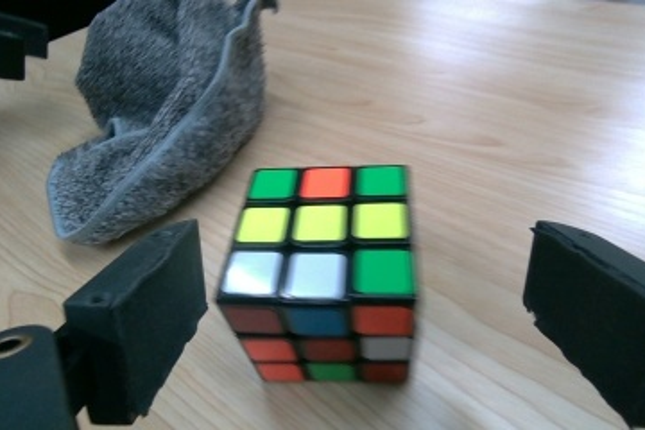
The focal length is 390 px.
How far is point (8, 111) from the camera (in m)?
0.319
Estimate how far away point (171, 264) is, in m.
0.076
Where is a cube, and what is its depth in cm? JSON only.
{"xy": [321, 269], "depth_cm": 11.0}
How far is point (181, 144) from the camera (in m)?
0.194
